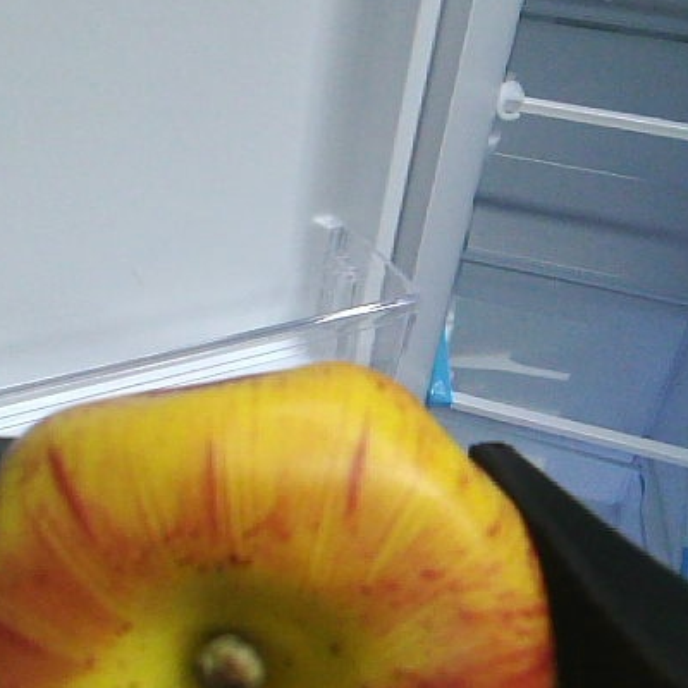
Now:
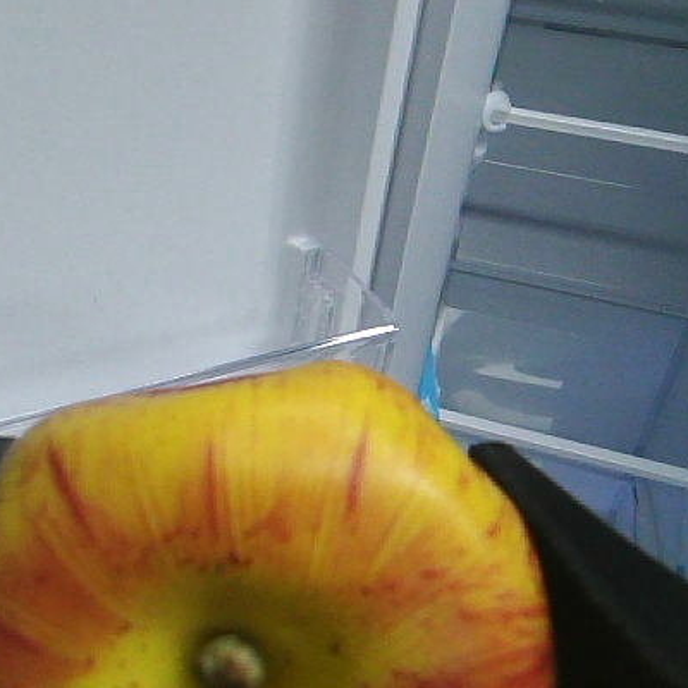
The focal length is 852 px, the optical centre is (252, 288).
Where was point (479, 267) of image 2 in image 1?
[490, 258]
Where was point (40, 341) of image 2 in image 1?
[82, 310]
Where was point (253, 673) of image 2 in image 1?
moved
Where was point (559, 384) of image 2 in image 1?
[569, 369]
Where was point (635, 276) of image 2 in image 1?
[643, 265]
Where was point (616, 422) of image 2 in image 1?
[623, 409]
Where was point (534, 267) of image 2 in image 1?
[543, 257]
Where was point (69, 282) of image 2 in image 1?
[110, 255]
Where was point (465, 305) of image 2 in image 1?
[476, 294]
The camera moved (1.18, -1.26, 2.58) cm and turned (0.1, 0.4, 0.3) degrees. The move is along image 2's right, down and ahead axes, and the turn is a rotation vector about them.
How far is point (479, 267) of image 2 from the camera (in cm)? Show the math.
In image 1: (490, 258)
Lens distortion: small
Without the rotation = (490, 258) rotated by (-0.1, -0.4, -0.3) degrees = (483, 258)
Parallax in y = 258 - 267 = -9 px, too small to triangulate
Depth ~ 106.7 cm
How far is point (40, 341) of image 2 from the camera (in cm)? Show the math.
In image 1: (82, 310)
Lens distortion: small
Without the rotation = (82, 310) rotated by (-0.1, -0.4, -0.3) degrees = (76, 312)
Parallax in x = 76 - 40 = 36 px
Pixels from centre = 76 - 252 = -176 px
Depth = (focal length * move right - pixels from centre * move ahead) / parallax = (852 * 1.18 - (-176) * 2.58) / 36 = (1005.36 - (-454.08)) / 36 = 1459.44 / 36 = 40.5 cm
